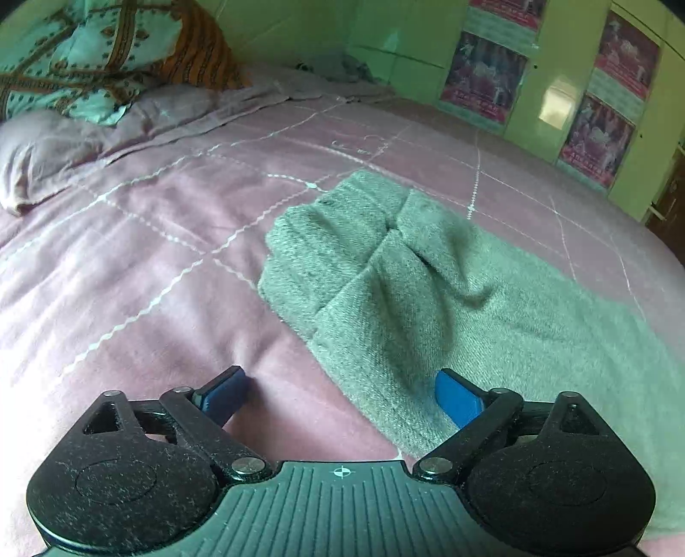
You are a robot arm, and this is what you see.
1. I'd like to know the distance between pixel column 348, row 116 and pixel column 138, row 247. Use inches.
Roughly 19.2 in
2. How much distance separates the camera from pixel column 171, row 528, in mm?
Roughly 39 mm
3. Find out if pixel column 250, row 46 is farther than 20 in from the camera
Yes
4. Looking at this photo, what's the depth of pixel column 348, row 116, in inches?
Roughly 21.0 in
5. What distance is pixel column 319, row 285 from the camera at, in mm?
Roughly 145 mm
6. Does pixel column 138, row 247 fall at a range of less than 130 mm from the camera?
No
